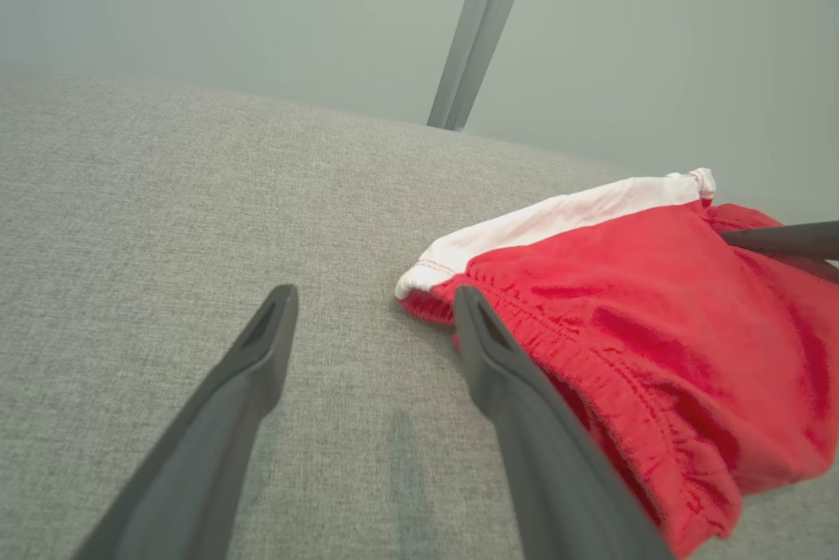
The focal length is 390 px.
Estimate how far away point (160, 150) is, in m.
0.215
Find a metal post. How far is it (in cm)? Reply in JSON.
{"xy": [468, 65], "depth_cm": 55.6}
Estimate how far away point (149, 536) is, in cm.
5.4
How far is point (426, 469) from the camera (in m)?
0.127
